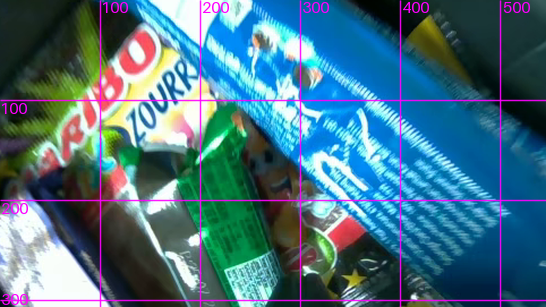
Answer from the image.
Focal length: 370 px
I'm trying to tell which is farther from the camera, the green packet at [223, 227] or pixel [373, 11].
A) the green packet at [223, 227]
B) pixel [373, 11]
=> B
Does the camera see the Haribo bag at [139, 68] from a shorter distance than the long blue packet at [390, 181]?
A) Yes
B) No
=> B
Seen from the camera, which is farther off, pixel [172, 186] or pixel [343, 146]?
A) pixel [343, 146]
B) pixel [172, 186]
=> B
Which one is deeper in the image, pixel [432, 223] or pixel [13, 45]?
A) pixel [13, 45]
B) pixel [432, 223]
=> A
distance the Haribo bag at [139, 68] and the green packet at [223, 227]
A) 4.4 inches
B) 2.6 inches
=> B
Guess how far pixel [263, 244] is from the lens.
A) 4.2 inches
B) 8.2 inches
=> A
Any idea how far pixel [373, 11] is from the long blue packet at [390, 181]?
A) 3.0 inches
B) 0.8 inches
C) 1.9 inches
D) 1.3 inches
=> A
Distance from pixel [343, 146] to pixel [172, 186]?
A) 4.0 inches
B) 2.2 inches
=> B
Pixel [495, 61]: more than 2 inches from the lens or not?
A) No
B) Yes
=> B
